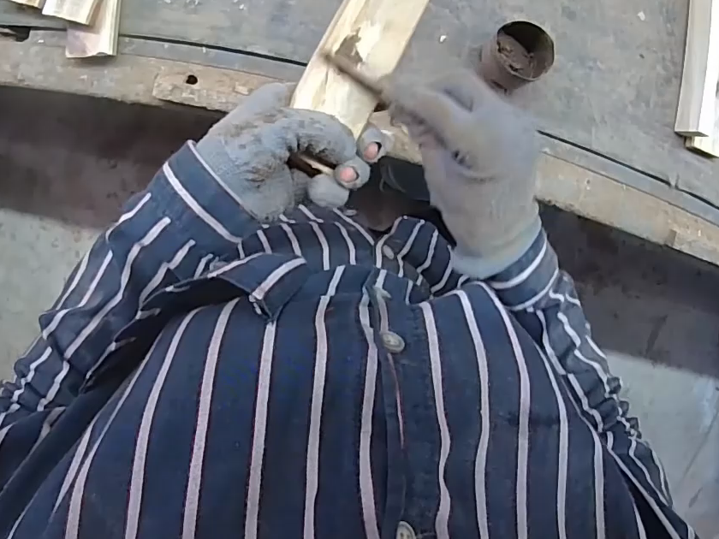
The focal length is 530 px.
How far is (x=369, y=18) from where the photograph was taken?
30.8 centimetres

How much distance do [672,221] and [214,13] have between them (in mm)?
512

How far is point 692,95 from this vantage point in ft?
1.48

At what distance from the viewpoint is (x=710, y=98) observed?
1.423ft

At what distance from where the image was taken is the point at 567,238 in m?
1.36

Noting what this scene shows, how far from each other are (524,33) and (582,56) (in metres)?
0.08

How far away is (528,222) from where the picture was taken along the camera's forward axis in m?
0.32

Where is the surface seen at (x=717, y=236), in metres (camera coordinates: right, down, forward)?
(0.428, -0.041, 0.515)

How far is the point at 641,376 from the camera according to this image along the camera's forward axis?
145.1 centimetres

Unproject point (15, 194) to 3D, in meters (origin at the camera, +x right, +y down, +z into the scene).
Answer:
(-0.937, -0.217, 1.212)

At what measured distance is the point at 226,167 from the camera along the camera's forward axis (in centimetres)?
27.7

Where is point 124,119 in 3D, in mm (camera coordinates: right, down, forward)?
(-592, -395, 1217)

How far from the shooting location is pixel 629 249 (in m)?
1.35

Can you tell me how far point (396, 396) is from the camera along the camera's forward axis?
0.622ft
